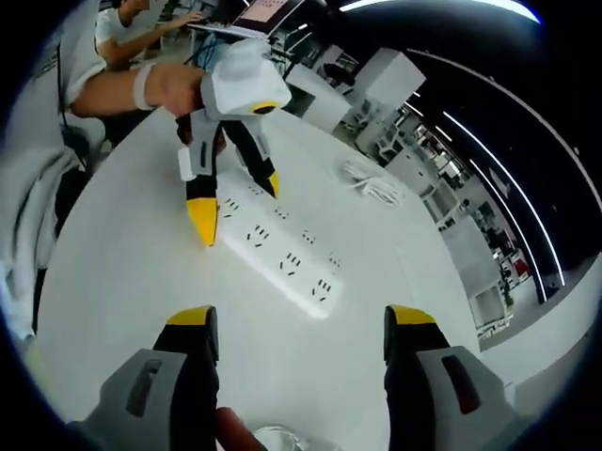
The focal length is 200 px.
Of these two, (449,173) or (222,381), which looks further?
(449,173)

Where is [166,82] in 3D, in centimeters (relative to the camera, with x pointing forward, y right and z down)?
(13.6, -14.6, -15.6)

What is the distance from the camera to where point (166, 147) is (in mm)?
235

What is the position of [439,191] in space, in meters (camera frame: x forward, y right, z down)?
(2.053, 1.758, -0.429)

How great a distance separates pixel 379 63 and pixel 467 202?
3752 millimetres

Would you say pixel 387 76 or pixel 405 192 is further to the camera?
pixel 387 76

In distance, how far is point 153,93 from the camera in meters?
0.144

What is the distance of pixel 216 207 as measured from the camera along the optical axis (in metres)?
0.180

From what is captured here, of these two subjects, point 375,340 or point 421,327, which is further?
point 375,340

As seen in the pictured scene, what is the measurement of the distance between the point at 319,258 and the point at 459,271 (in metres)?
1.098

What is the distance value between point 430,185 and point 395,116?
1832 mm

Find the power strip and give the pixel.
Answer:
(287, 262)

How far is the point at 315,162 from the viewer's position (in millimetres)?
456

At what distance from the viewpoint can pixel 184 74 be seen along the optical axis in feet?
0.451

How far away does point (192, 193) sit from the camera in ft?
0.546

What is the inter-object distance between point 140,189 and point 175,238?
8.3 cm

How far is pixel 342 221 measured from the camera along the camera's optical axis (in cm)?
36.7

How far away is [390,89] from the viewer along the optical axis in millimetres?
3120
